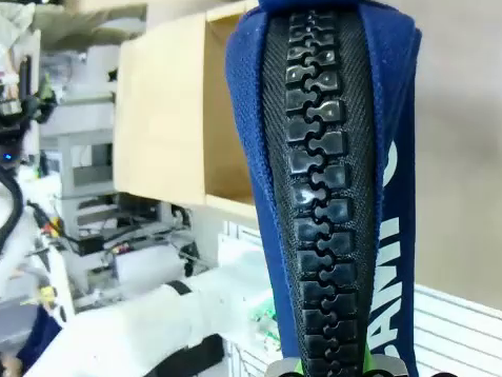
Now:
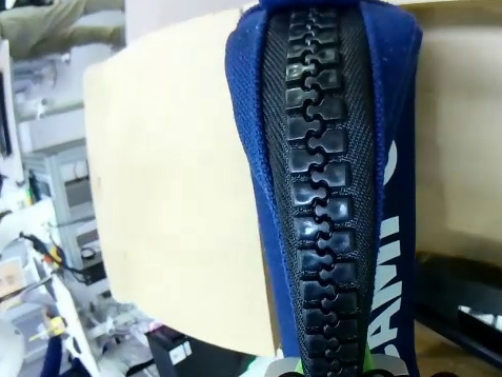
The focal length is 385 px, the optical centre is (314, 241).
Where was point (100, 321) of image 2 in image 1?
[87, 293]
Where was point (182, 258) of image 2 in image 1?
[161, 146]
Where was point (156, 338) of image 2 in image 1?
hidden
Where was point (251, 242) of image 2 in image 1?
[198, 129]
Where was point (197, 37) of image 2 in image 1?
[185, 26]
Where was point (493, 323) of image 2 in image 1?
hidden
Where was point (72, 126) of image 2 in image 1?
[82, 120]
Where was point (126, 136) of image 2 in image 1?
[142, 80]
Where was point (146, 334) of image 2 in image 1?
hidden
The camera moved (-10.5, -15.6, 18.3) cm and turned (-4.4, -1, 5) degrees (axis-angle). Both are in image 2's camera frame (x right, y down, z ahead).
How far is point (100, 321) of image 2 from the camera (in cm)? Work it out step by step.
Match in image 1: (87, 293)
Lens distortion: too large to triangulate
Estimated depth: about 173.7 cm
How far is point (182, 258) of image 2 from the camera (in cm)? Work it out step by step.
Match in image 1: (161, 146)
Lens distortion: too large to triangulate
Estimated depth: about 28.3 cm
